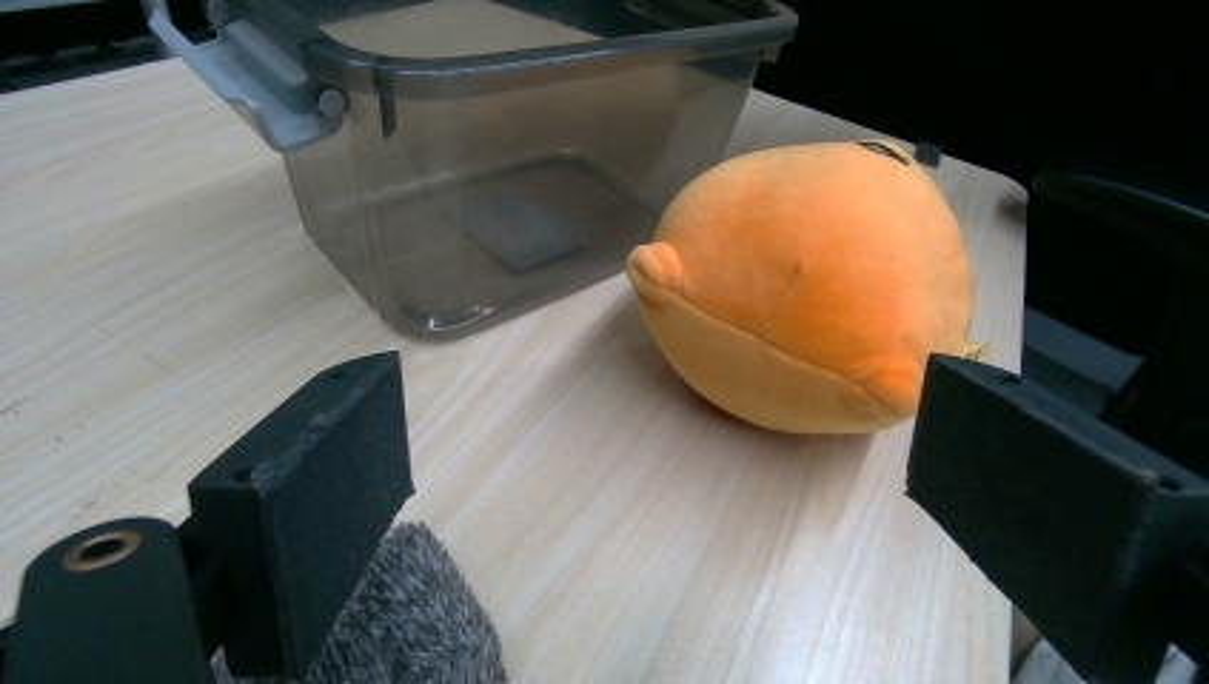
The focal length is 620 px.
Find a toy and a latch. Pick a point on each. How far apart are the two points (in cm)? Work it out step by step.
Toy: at (805, 292), depth ≈ 20.7 cm
Latch: at (252, 78), depth ≈ 19.9 cm
Gap in the image plane ≈ 19.4 cm
Depth gap = 20.7 − 19.9 = 0.8 cm
Straight-line distance = √(gap in the image plane² + depth gap²) = √(19.4² + 0.8²) = 19.4 cm
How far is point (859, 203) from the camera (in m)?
0.215
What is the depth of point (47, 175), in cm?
32.8
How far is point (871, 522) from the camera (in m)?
0.242
